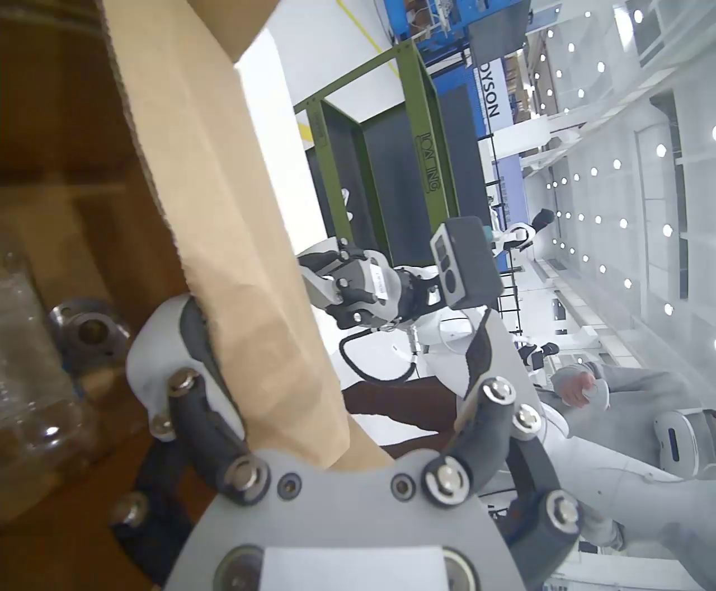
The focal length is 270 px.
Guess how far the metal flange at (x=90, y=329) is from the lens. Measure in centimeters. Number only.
16.7
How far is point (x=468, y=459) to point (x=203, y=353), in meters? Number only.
0.081
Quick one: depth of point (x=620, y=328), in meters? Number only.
3.827
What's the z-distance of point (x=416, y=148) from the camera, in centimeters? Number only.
76.4
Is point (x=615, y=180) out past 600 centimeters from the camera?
Nope
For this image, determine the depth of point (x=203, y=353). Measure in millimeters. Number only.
85
